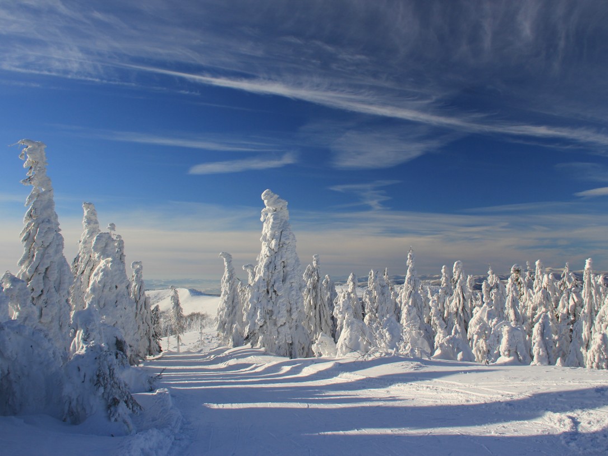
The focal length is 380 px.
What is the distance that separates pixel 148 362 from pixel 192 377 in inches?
582

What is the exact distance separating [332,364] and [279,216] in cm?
1334

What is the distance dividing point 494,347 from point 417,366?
56.2ft

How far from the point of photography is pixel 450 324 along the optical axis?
44169mm

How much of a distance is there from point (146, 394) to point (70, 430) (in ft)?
18.8

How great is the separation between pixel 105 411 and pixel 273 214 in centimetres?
2153

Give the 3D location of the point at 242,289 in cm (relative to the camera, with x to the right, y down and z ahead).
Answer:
(-856, 863, 5316)

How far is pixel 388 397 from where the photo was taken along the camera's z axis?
43.9 feet

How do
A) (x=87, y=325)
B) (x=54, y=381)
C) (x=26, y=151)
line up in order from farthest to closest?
(x=26, y=151) > (x=87, y=325) > (x=54, y=381)

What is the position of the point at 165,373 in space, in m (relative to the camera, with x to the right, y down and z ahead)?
(-10.49, 11.03, 28.81)

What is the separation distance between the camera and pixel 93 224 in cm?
3409

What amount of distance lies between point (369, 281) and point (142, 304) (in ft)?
90.3

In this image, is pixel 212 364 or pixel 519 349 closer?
pixel 519 349

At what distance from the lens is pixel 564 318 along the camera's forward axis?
38.2 metres

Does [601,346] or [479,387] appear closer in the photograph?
[479,387]

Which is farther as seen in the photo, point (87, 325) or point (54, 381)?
point (87, 325)

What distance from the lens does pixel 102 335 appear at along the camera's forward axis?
12295 millimetres

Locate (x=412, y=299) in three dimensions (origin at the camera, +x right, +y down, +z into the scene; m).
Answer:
(12.28, 8.07, 42.97)

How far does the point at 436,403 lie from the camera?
11956 mm

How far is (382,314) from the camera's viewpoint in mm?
45673

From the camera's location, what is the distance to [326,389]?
15.8 m

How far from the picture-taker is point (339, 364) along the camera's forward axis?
19.5 m

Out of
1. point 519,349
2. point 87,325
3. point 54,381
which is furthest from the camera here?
point 519,349
